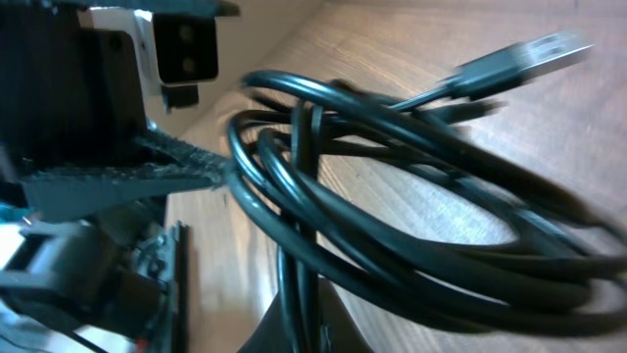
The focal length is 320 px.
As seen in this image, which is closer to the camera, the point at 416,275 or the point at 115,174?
the point at 416,275

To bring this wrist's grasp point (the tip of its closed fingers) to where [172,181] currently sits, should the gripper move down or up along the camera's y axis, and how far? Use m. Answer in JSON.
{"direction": "up", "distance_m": 0.033}

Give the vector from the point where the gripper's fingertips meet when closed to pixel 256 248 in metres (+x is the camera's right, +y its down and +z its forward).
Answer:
(-0.061, 0.048, 0.266)

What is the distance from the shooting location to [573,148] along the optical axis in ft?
0.719

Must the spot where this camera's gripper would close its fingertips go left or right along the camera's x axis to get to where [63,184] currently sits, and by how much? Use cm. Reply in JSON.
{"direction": "left", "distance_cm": 9.3}

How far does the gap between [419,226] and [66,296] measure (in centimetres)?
29.8

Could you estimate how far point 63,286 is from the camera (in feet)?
0.862

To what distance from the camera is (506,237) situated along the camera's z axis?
21.1 centimetres

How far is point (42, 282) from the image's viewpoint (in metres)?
0.255

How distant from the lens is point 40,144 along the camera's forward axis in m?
0.123

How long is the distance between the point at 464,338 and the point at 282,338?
0.586 feet

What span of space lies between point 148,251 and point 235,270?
163 mm

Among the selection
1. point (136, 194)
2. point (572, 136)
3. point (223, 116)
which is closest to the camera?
point (136, 194)

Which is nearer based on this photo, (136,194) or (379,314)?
(136,194)

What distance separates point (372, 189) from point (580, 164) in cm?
15.7

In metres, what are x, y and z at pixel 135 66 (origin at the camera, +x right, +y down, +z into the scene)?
(-0.086, -0.054, 0.155)

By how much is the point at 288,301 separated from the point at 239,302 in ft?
0.920

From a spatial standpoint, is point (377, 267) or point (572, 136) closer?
point (377, 267)

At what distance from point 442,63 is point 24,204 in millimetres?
379

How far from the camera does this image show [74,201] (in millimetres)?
121

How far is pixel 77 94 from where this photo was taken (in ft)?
0.434

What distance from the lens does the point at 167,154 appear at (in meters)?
0.146

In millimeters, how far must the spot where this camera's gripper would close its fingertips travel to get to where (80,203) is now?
96

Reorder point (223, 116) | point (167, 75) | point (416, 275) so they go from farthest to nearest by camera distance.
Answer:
point (223, 116)
point (167, 75)
point (416, 275)

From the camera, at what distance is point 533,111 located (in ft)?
0.835

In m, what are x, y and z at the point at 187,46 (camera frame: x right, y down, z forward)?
(-0.072, -0.076, 0.186)

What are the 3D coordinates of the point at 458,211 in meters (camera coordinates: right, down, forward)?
(0.113, 0.027, 0.243)
